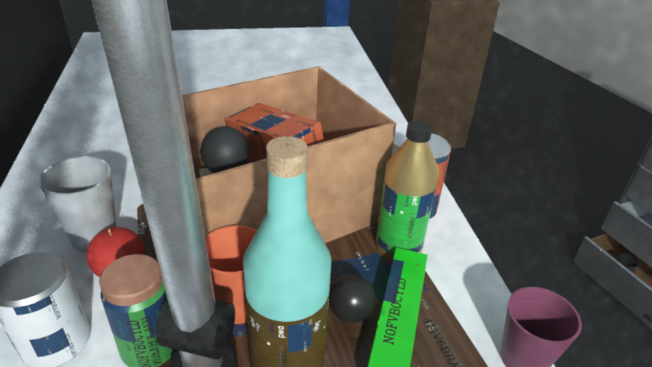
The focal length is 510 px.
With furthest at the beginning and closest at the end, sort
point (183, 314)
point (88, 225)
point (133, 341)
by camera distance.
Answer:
point (88, 225), point (133, 341), point (183, 314)

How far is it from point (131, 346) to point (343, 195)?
31.9cm

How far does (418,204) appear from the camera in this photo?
640 millimetres

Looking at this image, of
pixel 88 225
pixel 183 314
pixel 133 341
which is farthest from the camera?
pixel 88 225

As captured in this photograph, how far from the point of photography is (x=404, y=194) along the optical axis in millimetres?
633

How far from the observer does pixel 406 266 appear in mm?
648

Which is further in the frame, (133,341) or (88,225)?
(88,225)

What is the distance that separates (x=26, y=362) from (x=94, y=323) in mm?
78

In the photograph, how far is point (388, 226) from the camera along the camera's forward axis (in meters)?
0.675

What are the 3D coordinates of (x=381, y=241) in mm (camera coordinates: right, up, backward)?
(76, -79, -699)

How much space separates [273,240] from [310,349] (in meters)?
0.128

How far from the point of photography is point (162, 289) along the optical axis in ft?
1.693

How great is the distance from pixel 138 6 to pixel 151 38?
2.0cm

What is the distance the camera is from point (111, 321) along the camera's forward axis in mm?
510

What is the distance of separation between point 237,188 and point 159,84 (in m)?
0.280

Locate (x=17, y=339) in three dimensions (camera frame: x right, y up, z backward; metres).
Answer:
(-0.314, -0.159, -0.519)

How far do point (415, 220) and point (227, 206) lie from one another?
0.783 ft

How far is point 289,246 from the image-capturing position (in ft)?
1.319

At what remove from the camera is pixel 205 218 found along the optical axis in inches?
23.10

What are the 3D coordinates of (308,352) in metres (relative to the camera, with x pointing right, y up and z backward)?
(-0.016, -0.155, -0.469)

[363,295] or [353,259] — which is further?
[353,259]

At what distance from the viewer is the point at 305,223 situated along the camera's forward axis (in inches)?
16.02

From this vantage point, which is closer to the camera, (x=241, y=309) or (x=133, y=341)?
(x=133, y=341)
